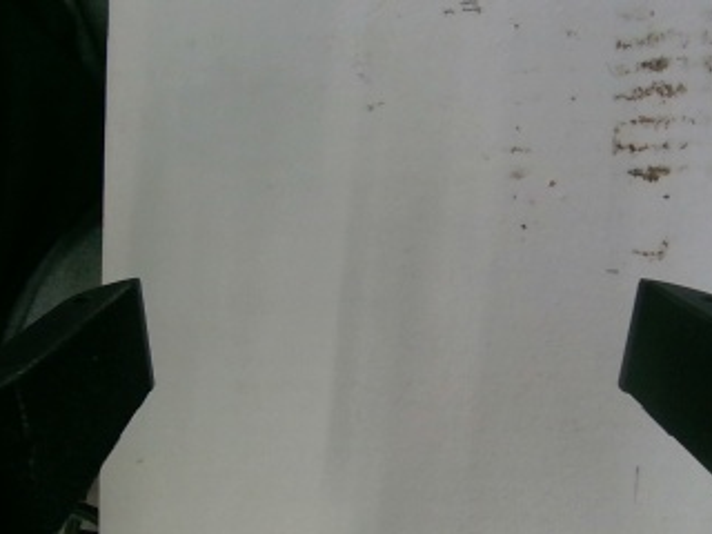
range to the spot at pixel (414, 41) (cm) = 21
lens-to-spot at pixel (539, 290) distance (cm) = 21
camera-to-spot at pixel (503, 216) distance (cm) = 21
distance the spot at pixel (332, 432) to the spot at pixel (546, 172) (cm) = 15
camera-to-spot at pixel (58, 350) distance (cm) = 6
